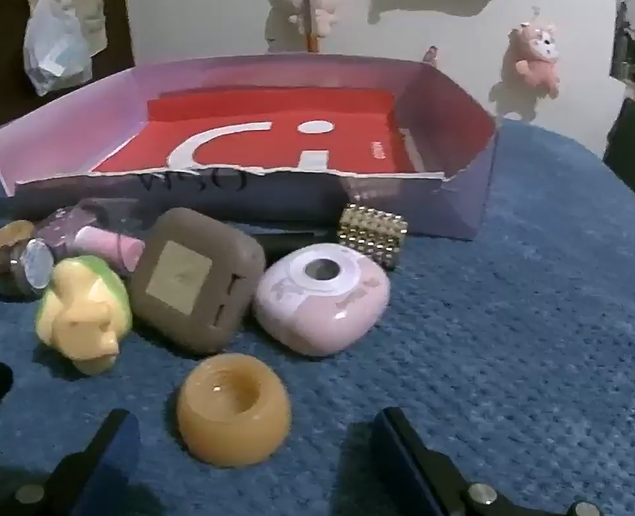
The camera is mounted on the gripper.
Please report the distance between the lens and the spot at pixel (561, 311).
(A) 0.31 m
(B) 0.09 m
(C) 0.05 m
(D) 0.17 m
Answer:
(D) 0.17 m
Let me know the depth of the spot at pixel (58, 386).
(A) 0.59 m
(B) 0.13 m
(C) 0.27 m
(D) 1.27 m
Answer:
(B) 0.13 m
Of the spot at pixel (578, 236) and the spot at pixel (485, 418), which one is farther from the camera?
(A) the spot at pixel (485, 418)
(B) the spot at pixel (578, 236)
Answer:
(B) the spot at pixel (578, 236)
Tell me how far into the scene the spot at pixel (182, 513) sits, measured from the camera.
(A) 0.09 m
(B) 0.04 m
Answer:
(A) 0.09 m
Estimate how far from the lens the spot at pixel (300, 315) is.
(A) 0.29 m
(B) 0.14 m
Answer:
(B) 0.14 m
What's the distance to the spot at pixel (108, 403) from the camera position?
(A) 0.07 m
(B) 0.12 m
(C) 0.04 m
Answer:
(B) 0.12 m
